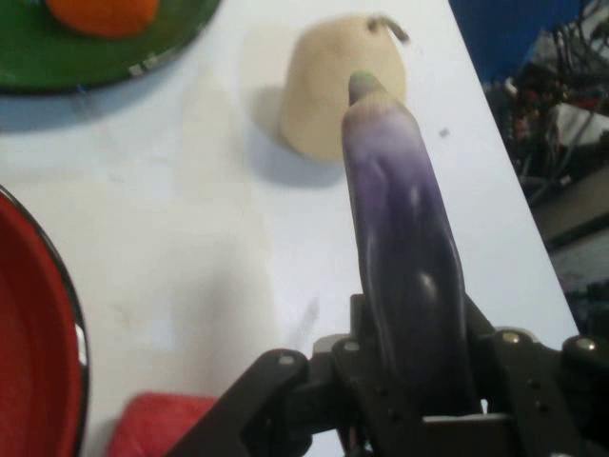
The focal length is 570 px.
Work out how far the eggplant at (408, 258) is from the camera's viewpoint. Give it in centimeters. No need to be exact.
16
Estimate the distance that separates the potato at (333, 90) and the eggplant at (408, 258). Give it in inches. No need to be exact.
6
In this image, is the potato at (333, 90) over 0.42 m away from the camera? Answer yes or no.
No
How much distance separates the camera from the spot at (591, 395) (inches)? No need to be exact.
5
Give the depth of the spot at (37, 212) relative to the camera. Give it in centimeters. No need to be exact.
29
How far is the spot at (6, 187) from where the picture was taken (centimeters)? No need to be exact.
29
